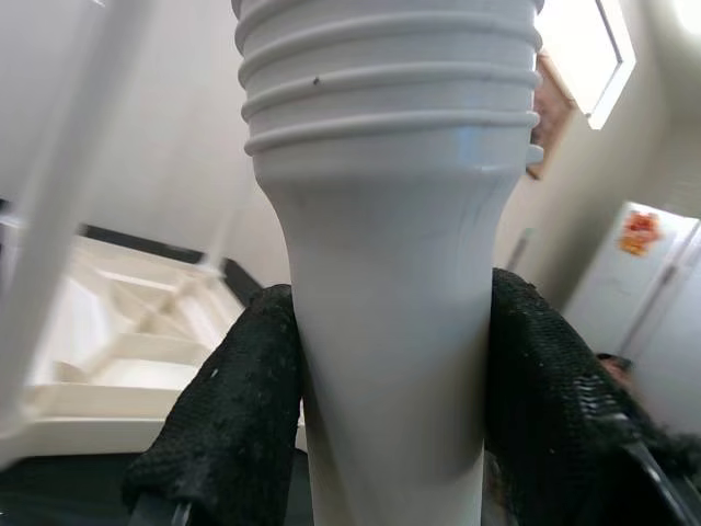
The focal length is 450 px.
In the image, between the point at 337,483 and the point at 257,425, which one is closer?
the point at 257,425

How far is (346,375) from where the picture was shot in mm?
72

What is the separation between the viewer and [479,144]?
0.060m

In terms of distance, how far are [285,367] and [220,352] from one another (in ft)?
0.034

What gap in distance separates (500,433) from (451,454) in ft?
0.034

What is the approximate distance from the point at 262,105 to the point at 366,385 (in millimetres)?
46

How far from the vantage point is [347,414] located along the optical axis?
0.076 meters

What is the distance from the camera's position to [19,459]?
342mm

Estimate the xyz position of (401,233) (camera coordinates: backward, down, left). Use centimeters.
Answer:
(-6.2, -0.4, -0.7)

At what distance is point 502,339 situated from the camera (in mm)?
73

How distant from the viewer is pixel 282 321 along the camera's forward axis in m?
0.073

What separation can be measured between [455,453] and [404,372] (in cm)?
2.1

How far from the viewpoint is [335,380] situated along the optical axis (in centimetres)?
7.4

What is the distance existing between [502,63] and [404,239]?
1.07 inches

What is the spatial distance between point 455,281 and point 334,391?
0.092 feet

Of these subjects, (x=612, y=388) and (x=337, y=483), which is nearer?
(x=612, y=388)

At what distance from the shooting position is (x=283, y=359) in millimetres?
68

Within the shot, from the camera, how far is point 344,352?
0.071 m

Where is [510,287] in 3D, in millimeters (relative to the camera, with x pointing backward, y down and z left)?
(-78, 4, -28)

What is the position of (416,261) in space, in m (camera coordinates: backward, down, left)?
(-0.064, 0.000, -0.009)
